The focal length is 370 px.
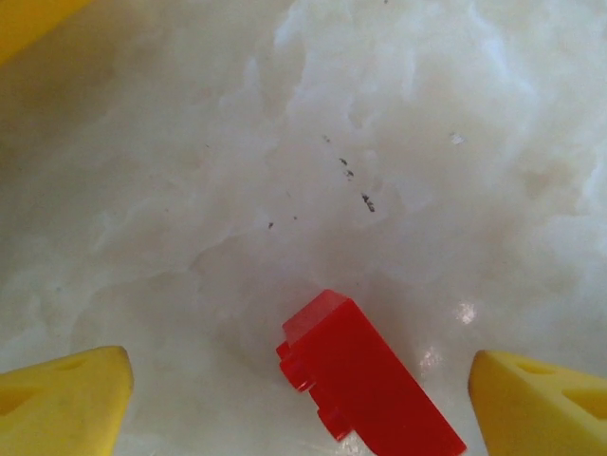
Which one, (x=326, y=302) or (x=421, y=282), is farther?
(x=421, y=282)

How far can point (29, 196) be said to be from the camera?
0.114 m

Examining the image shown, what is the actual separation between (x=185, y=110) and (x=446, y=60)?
0.307ft

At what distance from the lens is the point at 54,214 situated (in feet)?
0.376

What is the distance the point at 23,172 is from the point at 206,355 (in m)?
0.080

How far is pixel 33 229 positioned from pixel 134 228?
3.0 cm

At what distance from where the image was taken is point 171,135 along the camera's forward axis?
12.0 centimetres

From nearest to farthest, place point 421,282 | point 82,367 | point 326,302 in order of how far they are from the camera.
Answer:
point 82,367, point 326,302, point 421,282

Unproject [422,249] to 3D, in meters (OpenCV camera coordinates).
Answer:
(0.043, 0.006, 0.127)

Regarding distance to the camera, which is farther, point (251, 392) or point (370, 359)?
point (251, 392)

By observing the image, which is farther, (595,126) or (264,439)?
(595,126)

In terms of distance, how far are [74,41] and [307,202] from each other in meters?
0.092

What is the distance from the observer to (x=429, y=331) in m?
0.125

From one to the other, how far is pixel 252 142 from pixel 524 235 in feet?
0.329

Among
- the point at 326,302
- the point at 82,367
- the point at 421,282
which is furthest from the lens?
the point at 421,282

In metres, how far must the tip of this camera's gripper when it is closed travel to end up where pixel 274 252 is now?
0.040

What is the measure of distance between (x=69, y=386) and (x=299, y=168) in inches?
3.38

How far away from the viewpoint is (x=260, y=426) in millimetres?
116

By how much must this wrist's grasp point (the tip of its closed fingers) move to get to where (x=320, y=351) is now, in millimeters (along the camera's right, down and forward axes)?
(5, -5, -4)

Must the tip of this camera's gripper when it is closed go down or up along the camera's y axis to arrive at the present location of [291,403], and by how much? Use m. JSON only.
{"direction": "down", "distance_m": 0.020}

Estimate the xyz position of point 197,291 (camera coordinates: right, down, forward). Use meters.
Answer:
(-0.031, 0.019, 0.118)

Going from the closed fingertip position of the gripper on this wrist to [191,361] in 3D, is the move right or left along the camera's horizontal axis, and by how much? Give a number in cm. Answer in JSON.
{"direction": "left", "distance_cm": 3.4}

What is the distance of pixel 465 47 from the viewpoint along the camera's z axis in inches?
5.30

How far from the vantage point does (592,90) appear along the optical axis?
0.456 feet

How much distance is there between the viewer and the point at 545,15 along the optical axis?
139 mm

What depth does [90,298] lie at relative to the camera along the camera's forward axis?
11.4 centimetres

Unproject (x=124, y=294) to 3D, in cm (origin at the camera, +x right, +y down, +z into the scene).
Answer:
(-5.3, 2.0, 11.5)
